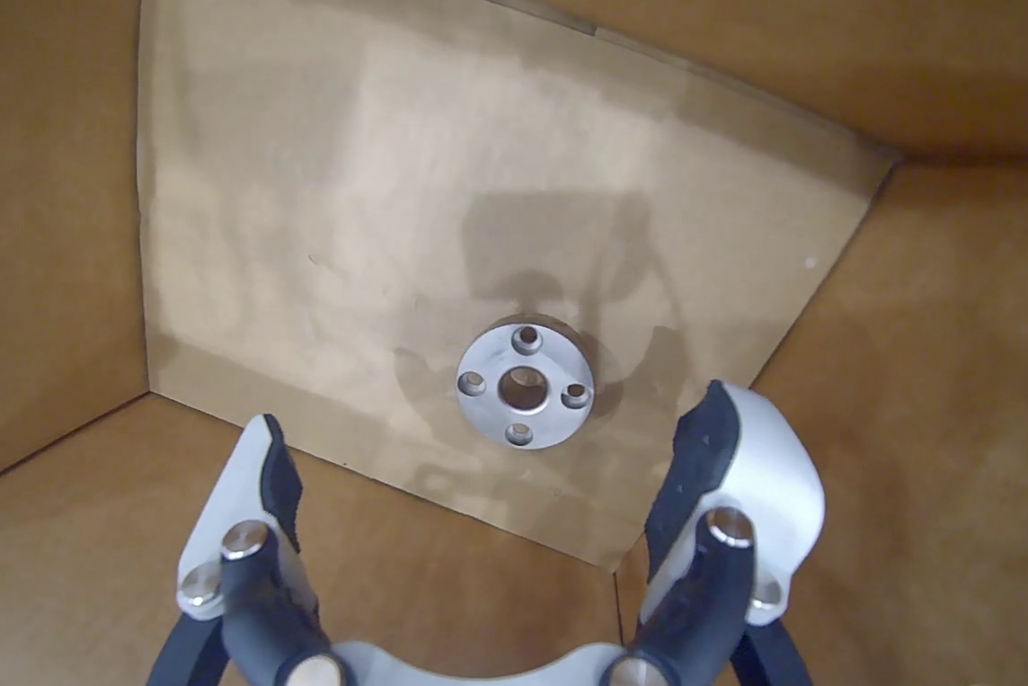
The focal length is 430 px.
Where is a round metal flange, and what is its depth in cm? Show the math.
Pixel: (524, 383)
Edge pixels: (524, 322), (524, 449)
Size in pixels = 449 - 322 = 127 px
True size: about 5.4 cm
Distance from the camera = focal length * true size / size in pixels = 430 * 5.4 / 127 = 18.3 cm
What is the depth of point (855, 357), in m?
0.128
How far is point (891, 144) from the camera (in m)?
0.125
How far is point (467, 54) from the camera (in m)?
0.144
